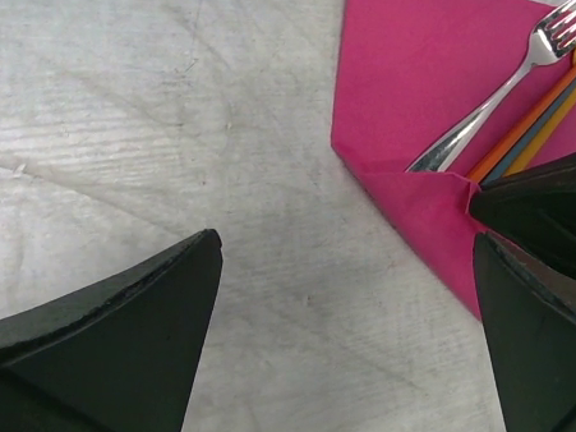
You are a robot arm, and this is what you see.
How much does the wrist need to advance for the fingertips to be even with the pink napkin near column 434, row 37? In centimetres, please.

15.1 centimetres

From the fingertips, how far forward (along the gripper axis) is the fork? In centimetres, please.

18.5 centimetres

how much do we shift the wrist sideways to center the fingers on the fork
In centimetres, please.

Right 12.2 centimetres

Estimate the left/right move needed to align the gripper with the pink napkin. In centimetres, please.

Right 4.0 centimetres

